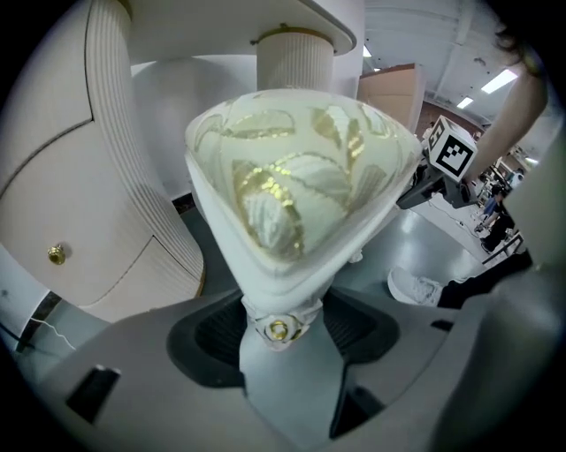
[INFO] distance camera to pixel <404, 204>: 22.0 cm
